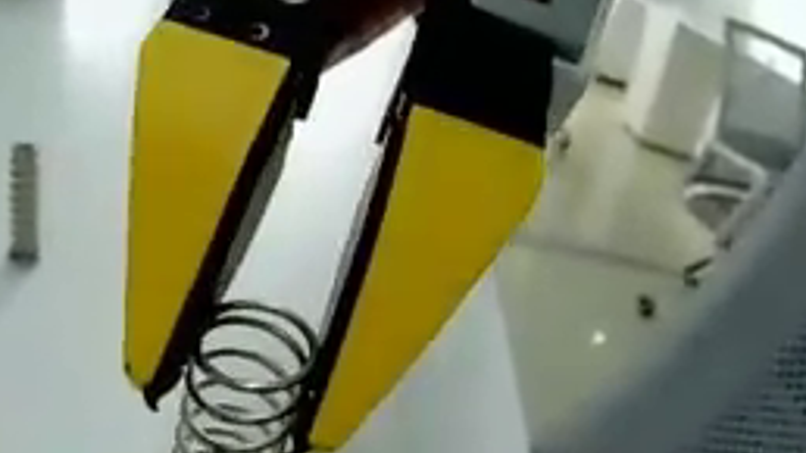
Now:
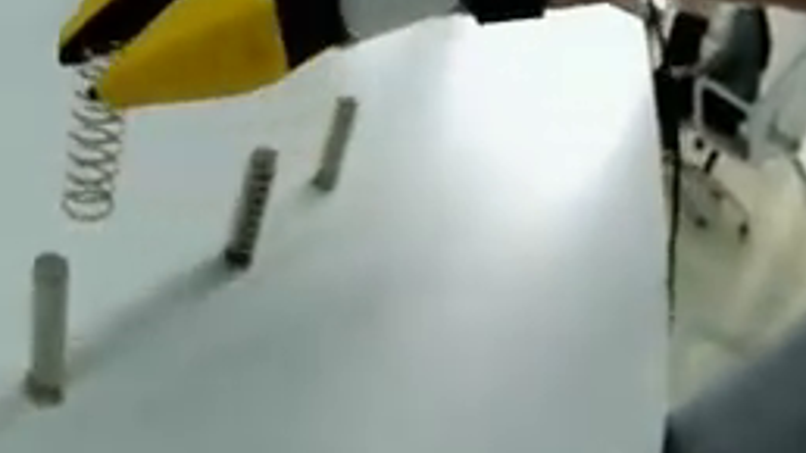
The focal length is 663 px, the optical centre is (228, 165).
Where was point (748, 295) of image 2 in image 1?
[552, 193]
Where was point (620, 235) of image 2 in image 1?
hidden
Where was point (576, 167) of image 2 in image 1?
[343, 142]
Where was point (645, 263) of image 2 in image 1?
hidden
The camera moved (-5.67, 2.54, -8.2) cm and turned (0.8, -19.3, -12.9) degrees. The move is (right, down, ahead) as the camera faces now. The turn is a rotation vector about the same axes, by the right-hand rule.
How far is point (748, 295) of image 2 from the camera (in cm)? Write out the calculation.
Match in image 1: (552, 193)
Lens distortion: too large to triangulate
Depth ≈ 205.2 cm
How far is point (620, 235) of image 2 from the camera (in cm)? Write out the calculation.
Match in image 1: hidden, so can't triangulate
Depth ≈ 41.2 cm
